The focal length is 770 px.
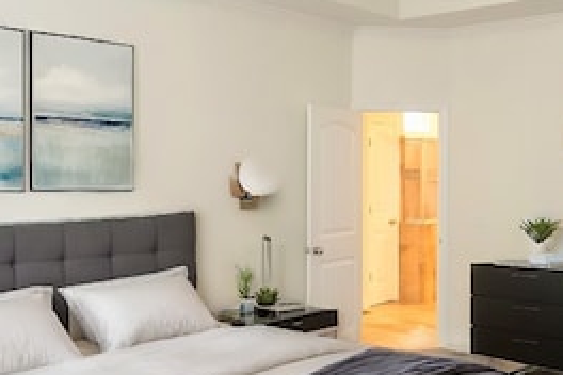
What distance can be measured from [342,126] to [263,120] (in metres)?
0.78

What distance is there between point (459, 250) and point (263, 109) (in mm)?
1986

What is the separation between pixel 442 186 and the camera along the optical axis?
608 cm

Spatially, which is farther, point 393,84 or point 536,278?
point 393,84

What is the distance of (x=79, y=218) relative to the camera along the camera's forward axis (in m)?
4.40

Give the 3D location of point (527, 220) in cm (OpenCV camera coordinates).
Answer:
(185, 25, 560)

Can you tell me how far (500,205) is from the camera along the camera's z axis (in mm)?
5784

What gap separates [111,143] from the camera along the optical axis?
4.52 meters

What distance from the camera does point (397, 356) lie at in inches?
139

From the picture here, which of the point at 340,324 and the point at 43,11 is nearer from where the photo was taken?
the point at 43,11

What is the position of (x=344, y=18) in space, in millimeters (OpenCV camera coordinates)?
(476, -1269, 5635)

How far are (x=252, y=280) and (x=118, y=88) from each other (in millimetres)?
1603

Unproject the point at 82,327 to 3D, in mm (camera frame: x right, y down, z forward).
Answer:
(-1016, 715, 4126)

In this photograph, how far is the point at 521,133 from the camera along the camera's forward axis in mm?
5634

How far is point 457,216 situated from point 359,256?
846 mm

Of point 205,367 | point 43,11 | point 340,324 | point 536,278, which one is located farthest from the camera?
point 340,324

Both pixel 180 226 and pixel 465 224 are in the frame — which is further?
pixel 465 224

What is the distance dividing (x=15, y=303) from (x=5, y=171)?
776 mm

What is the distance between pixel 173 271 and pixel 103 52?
1330 millimetres

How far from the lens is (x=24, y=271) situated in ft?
13.3

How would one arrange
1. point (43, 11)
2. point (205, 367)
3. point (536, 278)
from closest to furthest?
1. point (205, 367)
2. point (43, 11)
3. point (536, 278)

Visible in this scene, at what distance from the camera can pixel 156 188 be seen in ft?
15.6

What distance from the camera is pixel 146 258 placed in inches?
180
